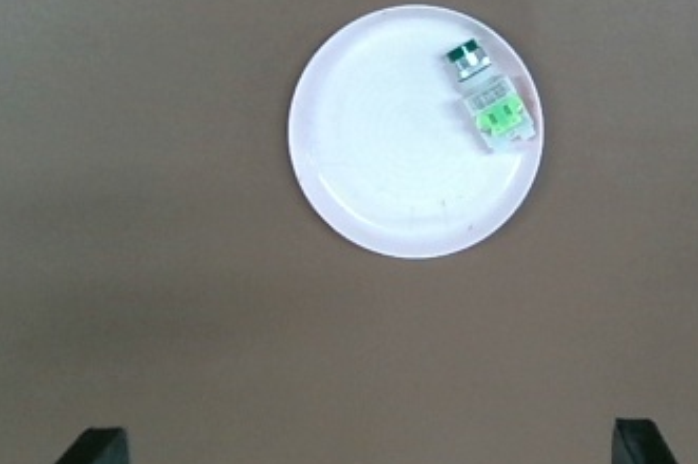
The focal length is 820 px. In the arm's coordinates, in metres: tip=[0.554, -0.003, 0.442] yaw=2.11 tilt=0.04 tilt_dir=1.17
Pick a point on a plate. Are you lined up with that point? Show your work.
Plate: at (391, 159)
Where the gripper would land: (400, 141)
Gap right in the picture: about -0.007 m
Gap up in the picture: about -0.013 m
Picture right, in the arm's axes = (cos(yaw), sin(yaw)) = (cos(2.11), sin(2.11)) = (-0.513, 0.858)
Picture up, in the arm's axes = (-sin(yaw), cos(yaw)) = (-0.858, -0.513)
Move = gap right * picture right + gap up * picture up = -0.007 * (-0.513, 0.858) + (-0.013) * (-0.858, -0.513) = (0.015, 0.001) m
Target = tip + move = (0.554, -0.003) + (0.015, 0.001) = (0.569, -0.002) m
Length of the move = sqrt(0.015^2 + 0.001^2) = 0.015 m
Lined up (within 0.02 m)? 0.015 < 0.02, so yes
